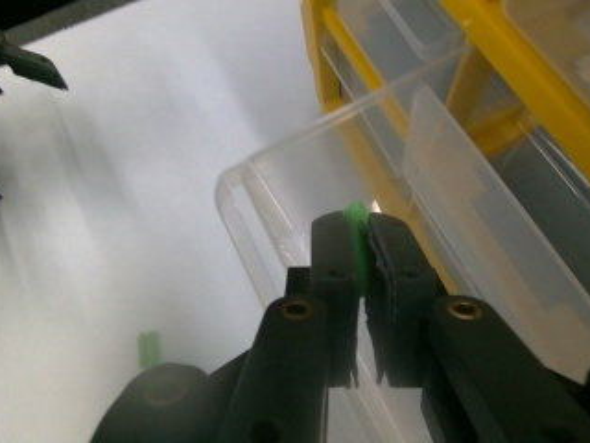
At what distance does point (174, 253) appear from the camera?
0.34m

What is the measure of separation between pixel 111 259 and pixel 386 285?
0.32 metres

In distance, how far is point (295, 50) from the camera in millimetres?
389

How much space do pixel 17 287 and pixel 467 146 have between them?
37.0 centimetres

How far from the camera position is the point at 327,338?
63 millimetres

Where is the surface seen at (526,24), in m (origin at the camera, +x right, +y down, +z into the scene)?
(0.064, -0.055, 0.107)

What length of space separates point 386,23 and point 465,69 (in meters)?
0.07

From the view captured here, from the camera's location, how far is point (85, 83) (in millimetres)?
410

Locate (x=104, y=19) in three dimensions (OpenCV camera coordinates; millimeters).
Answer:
(-202, -215, 435)

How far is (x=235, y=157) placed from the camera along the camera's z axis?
35.9 centimetres

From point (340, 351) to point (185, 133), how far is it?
13.13 inches

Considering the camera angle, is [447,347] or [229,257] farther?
[229,257]

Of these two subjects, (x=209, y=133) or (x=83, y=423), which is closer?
(x=83, y=423)

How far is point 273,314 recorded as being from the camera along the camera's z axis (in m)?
0.07

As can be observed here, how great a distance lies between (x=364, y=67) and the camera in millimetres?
229

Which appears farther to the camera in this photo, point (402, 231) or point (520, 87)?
point (520, 87)

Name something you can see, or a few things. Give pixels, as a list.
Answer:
- clear drawer (316, 174)

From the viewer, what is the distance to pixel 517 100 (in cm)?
18.4
